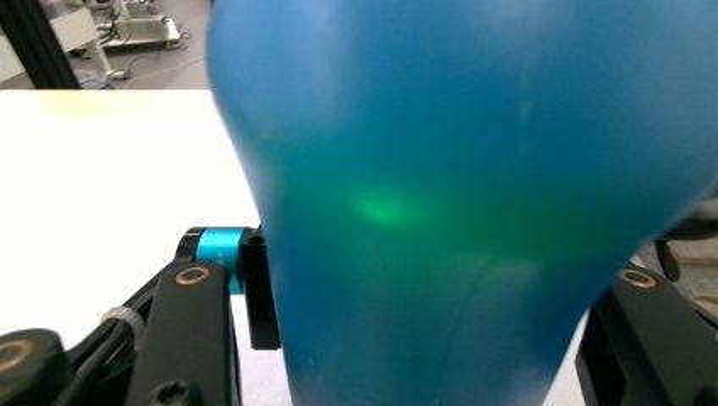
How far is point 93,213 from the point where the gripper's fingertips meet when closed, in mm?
238

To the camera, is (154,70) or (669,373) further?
(154,70)

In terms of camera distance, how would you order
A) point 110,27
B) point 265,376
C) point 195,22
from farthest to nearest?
point 195,22 > point 110,27 > point 265,376

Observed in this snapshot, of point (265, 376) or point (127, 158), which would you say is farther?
point (127, 158)

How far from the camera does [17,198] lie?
0.864ft

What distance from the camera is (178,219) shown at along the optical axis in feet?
0.823

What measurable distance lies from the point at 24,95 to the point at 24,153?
19.3cm

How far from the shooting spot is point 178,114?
0.382m

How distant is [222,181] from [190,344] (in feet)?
0.815

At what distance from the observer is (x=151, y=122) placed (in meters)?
0.363

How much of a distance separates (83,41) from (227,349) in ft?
8.473

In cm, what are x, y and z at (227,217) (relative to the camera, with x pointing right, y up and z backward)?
(-9.1, -1.0, -25.3)

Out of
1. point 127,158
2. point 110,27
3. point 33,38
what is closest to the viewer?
point 127,158

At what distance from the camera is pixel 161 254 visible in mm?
225

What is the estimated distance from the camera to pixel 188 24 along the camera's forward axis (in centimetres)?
297.2

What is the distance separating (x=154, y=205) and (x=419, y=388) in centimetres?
25.1

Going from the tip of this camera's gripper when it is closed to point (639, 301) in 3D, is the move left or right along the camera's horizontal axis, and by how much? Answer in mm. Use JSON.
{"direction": "right", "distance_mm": 40}

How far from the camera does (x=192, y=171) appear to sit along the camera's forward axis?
29.7 centimetres

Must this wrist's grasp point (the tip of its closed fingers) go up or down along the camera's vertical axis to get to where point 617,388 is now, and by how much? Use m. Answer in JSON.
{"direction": "down", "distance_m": 0.024}

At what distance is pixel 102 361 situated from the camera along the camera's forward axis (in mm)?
62

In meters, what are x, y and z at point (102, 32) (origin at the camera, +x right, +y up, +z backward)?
(-1.778, 1.177, -2.522)

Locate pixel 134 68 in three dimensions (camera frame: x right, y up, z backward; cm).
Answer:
(-144.1, 86.3, -234.1)

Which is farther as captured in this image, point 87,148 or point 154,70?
point 154,70

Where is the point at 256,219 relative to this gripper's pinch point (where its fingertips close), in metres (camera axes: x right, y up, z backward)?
(-0.080, -0.004, -0.140)

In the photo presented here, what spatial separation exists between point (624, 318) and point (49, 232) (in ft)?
0.988

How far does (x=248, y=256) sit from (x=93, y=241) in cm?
20.4

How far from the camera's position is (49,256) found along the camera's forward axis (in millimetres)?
221
